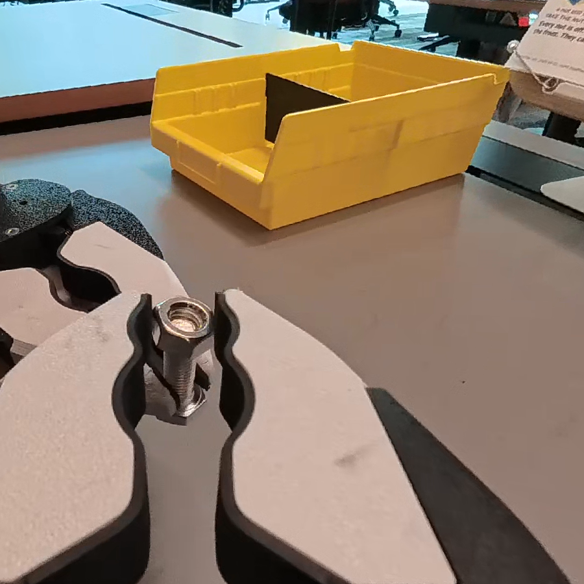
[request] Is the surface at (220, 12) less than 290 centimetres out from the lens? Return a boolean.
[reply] false
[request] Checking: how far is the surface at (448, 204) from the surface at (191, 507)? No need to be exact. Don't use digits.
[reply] forty-two centimetres
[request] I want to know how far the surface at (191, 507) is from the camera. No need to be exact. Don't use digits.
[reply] twenty-four centimetres
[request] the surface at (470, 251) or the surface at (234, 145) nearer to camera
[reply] the surface at (470, 251)
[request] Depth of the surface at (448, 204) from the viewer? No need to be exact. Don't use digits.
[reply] fifty-six centimetres
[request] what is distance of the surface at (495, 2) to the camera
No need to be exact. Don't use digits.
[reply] one hundred ninety-eight centimetres
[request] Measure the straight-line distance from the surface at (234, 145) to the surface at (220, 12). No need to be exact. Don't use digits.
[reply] three hundred ninety-one centimetres
